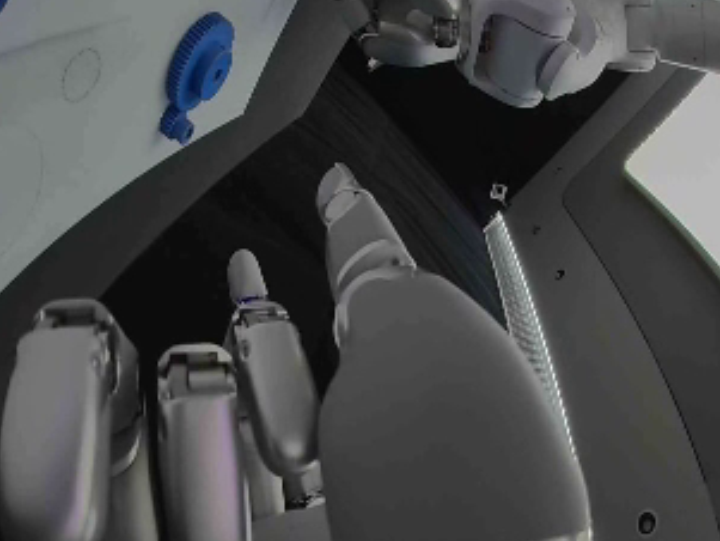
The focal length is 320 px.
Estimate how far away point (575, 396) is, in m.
1.57
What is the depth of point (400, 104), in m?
2.44
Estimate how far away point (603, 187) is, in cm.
193.5
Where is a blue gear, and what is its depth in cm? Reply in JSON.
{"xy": [199, 65], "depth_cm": 17.5}
